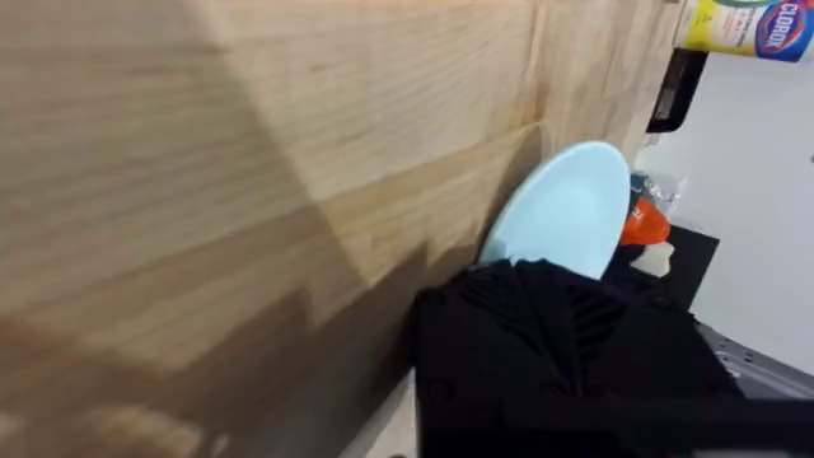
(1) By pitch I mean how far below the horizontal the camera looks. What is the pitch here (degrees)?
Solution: 25
